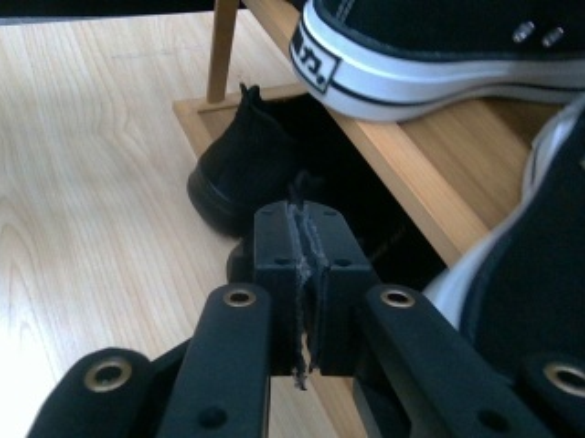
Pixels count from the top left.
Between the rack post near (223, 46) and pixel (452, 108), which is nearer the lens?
pixel (452, 108)
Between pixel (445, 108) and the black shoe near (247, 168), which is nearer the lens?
pixel (445, 108)
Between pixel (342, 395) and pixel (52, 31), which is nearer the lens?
pixel (342, 395)
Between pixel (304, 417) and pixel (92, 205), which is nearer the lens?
pixel (304, 417)
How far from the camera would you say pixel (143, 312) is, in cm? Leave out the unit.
29.3
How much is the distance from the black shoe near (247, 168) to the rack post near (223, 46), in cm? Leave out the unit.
15.8
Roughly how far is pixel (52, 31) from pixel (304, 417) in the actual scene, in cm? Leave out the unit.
49.2
